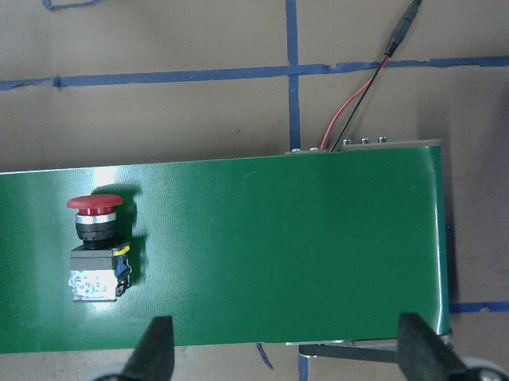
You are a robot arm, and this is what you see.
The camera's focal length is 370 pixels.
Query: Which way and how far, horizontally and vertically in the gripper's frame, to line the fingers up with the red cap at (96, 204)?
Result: Left: 0.134 m, up: 0.033 m.
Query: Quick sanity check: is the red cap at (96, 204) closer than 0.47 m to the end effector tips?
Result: Yes.
